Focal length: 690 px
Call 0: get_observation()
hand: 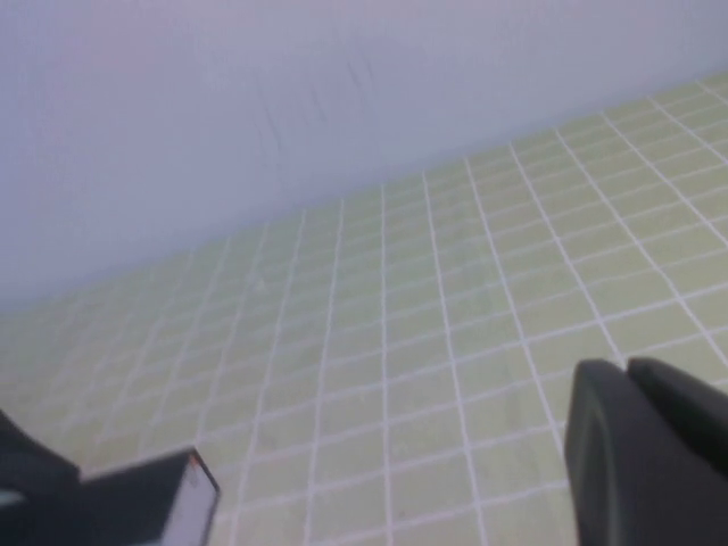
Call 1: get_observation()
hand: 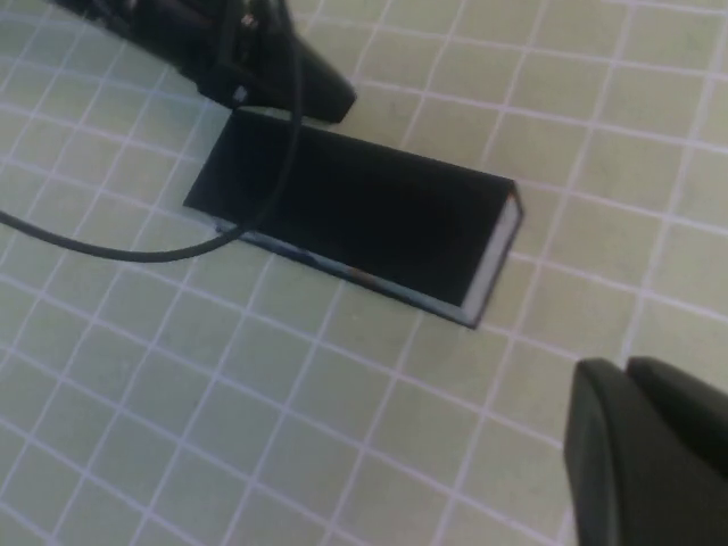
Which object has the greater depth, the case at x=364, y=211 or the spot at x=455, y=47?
The spot at x=455, y=47.
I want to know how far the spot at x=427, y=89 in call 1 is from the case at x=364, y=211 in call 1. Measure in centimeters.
10.9 cm.
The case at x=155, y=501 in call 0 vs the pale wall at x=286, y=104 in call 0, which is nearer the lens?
The case.
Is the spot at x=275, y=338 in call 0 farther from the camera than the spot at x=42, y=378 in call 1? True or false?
True.
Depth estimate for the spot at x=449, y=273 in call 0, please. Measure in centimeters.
58.0 cm.
